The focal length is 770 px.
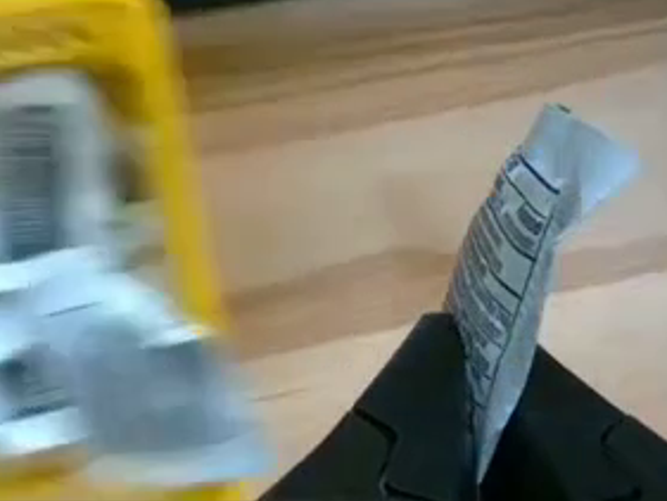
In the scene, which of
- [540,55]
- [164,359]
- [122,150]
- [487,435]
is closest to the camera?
[487,435]

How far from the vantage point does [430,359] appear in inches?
3.50

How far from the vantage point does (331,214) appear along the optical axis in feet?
0.701

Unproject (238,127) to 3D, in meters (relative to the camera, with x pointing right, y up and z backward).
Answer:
(-0.025, 0.033, -0.210)

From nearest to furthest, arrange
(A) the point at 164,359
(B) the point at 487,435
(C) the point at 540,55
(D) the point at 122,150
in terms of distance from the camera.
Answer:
(B) the point at 487,435
(A) the point at 164,359
(D) the point at 122,150
(C) the point at 540,55

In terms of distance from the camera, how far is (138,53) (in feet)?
0.498

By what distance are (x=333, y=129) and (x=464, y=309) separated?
0.124 meters

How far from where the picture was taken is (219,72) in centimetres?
20.7

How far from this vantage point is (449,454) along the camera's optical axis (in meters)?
0.067

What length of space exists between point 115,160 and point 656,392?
166mm

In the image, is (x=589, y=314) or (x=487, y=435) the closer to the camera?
(x=487, y=435)

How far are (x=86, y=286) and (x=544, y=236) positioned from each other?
12.1 centimetres

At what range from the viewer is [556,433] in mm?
71

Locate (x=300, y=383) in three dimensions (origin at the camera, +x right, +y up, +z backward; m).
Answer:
(-0.009, -0.037, -0.219)

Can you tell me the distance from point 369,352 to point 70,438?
0.082m

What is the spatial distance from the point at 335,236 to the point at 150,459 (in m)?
0.079

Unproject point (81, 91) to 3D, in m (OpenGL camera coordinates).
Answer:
(-0.058, 0.037, -0.183)

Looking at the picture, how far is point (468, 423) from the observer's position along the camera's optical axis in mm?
83

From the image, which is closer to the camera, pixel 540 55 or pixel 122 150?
pixel 122 150

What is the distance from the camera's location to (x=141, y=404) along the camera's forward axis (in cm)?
16.5

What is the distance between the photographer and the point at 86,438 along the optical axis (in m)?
0.172

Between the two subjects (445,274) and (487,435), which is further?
(445,274)

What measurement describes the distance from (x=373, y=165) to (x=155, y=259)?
6.6 centimetres
